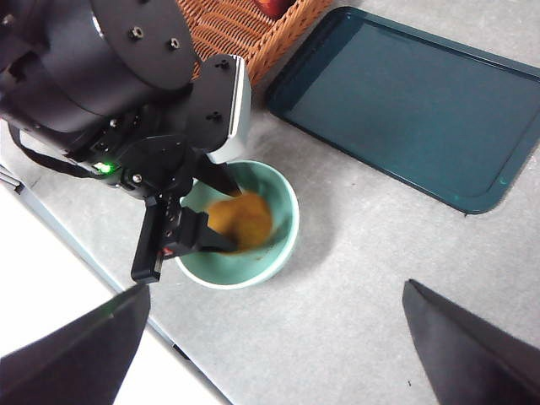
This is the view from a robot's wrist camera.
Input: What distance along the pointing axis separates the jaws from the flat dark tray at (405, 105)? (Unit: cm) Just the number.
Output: 29.8
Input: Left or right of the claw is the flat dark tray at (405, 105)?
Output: right
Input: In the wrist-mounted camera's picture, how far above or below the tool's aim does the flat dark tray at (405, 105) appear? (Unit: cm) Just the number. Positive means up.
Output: 2.2
